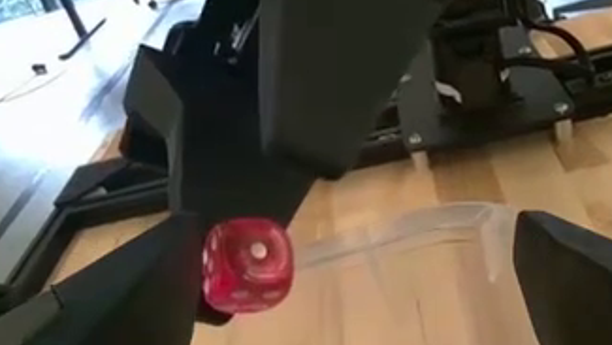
wrist-cam vertical offset from the gripper's centerline to the pink die ... Down: 0.4 centimetres.
left/right shift for the pink die ... Left: 2.2 centimetres.
